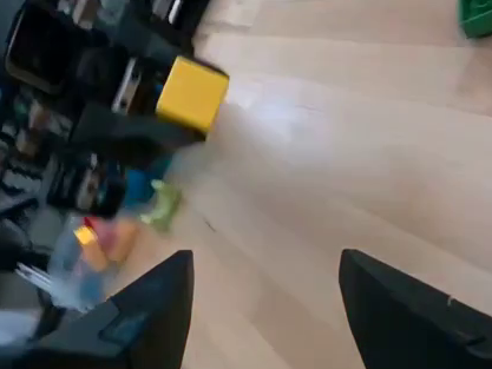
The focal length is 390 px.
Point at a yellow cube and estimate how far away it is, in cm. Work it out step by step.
Position in the image: (195, 90)
Opposite edges: (180, 124), (204, 66)
Size in the image = sqrt((204 - 180)**2 + (124 - 66)**2) = 63 px
True size ~ 3.3 cm
Distance = focal length * true size / size in the image = 390 * 3.3 / 63 = 20.4 cm
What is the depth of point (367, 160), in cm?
31.7
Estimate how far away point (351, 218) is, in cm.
31.3
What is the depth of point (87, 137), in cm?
22.8
